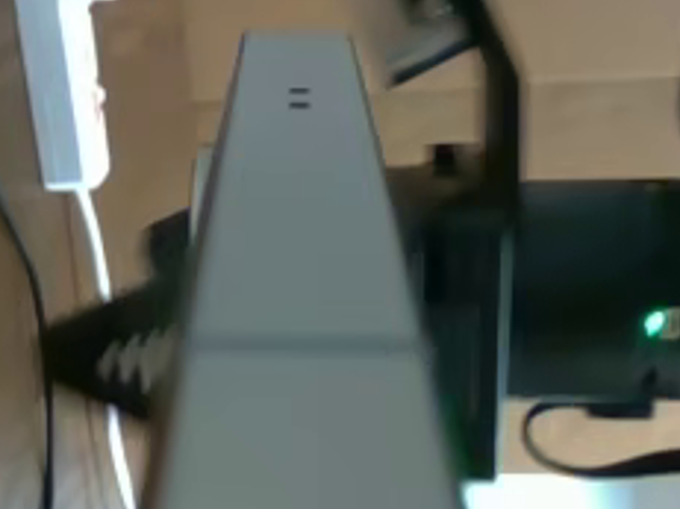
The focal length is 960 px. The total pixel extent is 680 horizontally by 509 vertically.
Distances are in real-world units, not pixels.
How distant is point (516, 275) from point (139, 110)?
0.60 meters

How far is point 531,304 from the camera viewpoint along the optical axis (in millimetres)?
212

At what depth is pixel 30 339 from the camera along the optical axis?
512 mm

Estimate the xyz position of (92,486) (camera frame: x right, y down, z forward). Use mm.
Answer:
(-159, 149, 593)

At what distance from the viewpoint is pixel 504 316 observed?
0.656 feet

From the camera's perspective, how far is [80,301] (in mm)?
596

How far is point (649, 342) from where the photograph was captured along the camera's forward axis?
0.21 m

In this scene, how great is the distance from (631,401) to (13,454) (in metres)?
0.35

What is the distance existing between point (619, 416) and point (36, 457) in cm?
36.6

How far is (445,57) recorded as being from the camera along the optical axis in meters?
0.21

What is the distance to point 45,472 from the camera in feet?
1.69

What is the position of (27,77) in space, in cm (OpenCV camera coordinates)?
(-17.0, -9.5, 52.4)

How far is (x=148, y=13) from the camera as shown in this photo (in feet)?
2.71

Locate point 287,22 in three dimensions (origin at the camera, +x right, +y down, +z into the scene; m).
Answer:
(-0.054, -0.225, 0.968)

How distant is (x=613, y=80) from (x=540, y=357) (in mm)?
792

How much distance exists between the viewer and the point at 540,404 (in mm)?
233
